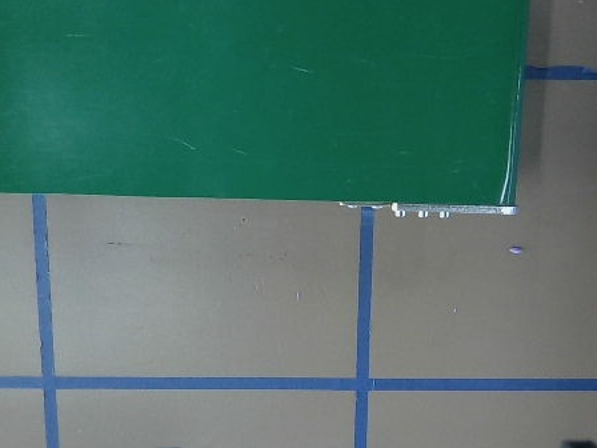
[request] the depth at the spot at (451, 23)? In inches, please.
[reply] I'd estimate 14.6 in.
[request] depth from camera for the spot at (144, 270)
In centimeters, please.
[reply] 47.4 cm, roughly.
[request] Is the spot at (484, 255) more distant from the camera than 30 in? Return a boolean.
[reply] false
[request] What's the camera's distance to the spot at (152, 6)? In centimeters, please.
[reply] 37.6 cm or so.
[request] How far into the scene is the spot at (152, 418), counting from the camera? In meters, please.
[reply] 0.494 m from the camera.
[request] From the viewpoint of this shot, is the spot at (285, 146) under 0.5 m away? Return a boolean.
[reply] true
